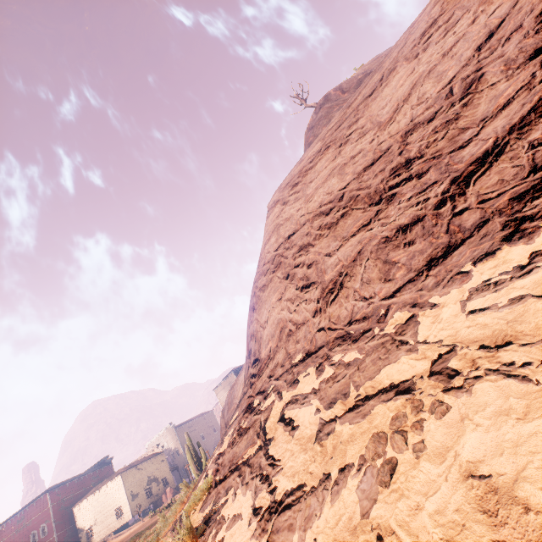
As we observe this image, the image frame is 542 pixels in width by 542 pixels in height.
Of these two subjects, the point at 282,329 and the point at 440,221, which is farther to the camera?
the point at 282,329

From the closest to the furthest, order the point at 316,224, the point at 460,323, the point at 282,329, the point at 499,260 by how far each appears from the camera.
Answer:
the point at 460,323
the point at 499,260
the point at 282,329
the point at 316,224

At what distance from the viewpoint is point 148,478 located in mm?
45469

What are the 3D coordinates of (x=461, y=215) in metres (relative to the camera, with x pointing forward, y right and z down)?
(3.66, 2.57, -0.75)

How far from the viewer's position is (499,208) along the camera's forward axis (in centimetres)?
314

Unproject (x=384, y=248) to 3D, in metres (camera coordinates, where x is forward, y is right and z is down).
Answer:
(4.74, 1.98, -0.39)

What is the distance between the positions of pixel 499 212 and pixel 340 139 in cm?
776

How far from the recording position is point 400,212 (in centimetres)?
490

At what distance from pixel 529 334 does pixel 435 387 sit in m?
0.72

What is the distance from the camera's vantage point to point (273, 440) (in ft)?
12.5

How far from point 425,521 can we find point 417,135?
668cm

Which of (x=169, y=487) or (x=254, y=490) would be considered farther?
(x=169, y=487)

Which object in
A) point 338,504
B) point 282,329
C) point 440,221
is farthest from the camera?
point 282,329

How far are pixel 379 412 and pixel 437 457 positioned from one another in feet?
2.68

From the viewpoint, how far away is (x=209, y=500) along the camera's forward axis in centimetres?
441

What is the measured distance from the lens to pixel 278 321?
23.5ft

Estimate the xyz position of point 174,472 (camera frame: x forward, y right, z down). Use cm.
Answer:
(6256, -2239, 4663)

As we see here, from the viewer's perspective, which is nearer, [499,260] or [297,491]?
[297,491]

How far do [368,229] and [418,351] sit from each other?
3.35m

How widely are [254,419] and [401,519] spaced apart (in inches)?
163

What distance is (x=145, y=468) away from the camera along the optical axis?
1812 inches

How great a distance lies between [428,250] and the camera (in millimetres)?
3840

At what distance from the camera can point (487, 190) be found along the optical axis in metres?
3.48
